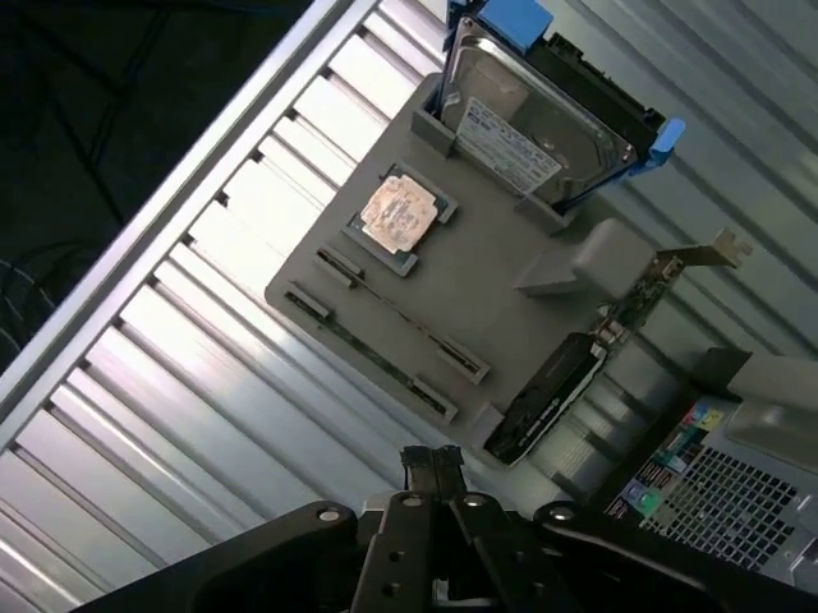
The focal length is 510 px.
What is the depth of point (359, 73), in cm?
36.5
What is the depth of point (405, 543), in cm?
9.0
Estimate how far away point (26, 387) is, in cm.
36.8
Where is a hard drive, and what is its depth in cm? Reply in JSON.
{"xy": [538, 118], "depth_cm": 23.9}
